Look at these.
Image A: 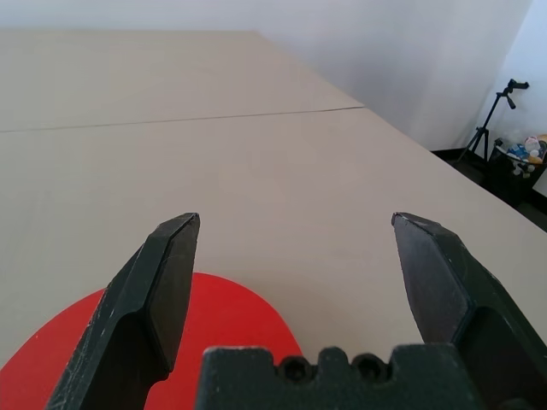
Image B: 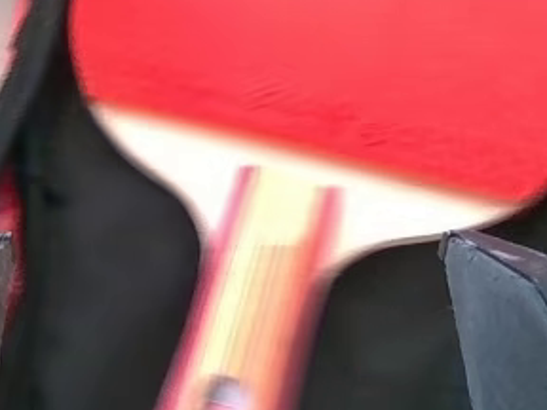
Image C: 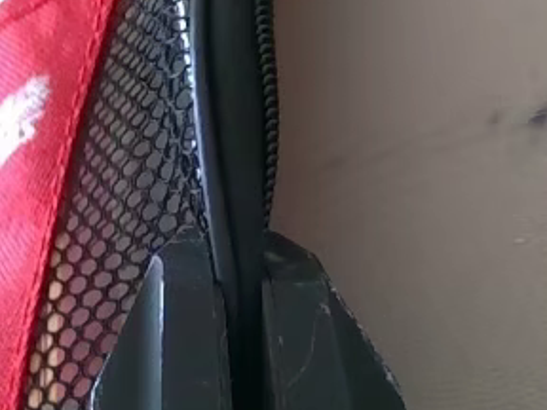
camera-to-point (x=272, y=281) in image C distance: 10.5 centimetres
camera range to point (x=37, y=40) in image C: 15.5 centimetres
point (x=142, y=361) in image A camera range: 7.9 centimetres
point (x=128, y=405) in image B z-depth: 17.2 centimetres
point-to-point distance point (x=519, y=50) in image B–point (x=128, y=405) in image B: 13.2 centimetres
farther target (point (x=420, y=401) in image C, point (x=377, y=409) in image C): point (x=420, y=401) in image C
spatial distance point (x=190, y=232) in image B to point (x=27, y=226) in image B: 4.1 centimetres
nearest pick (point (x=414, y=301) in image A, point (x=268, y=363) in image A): point (x=268, y=363) in image A
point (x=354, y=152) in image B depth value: 19.1 centimetres
